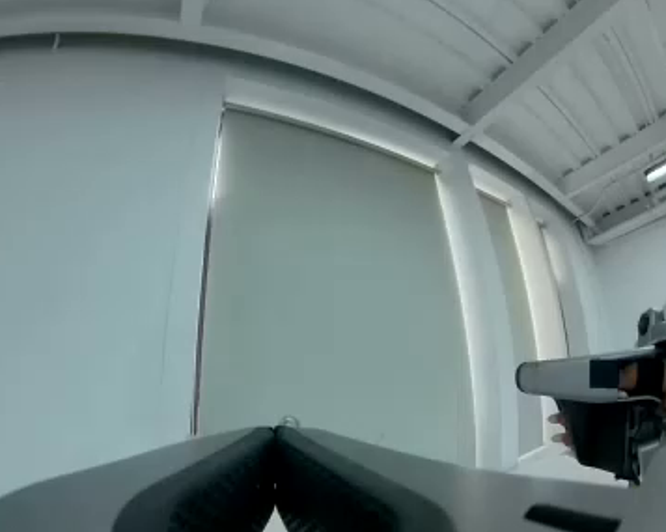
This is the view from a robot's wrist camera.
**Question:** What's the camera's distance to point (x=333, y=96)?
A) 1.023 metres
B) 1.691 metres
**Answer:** B) 1.691 metres

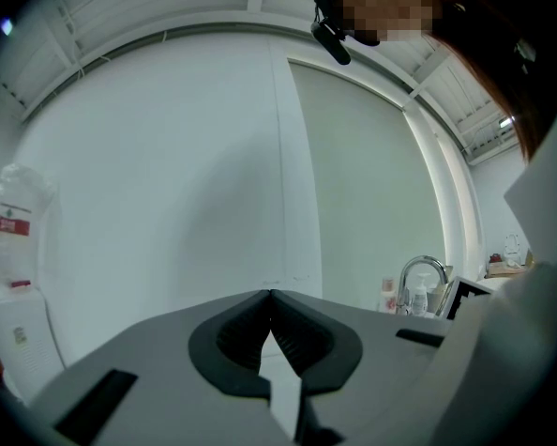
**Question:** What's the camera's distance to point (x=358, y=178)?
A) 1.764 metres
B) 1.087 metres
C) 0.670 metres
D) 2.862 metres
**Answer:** C) 0.670 metres

